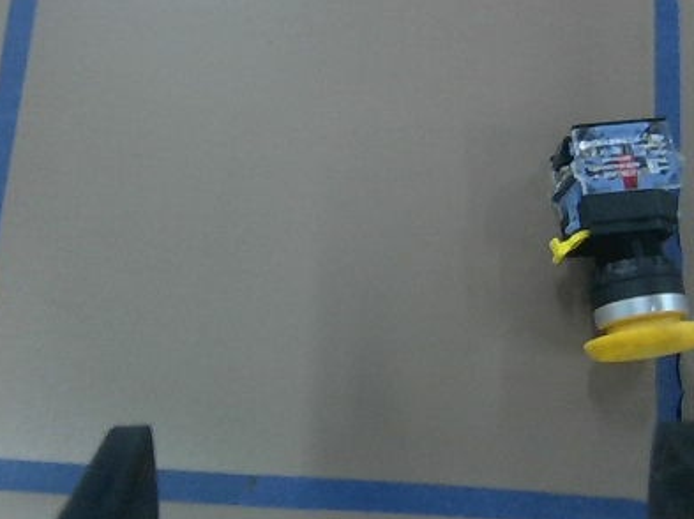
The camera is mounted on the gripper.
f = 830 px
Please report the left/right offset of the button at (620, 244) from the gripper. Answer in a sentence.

The lateral move that lines the hand up with the button at (620, 244) is 76 mm right.

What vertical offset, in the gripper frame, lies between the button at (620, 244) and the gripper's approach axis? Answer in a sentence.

The TCP, moving up or down in the tool frame to center on the button at (620, 244), needs to go 18 mm up.

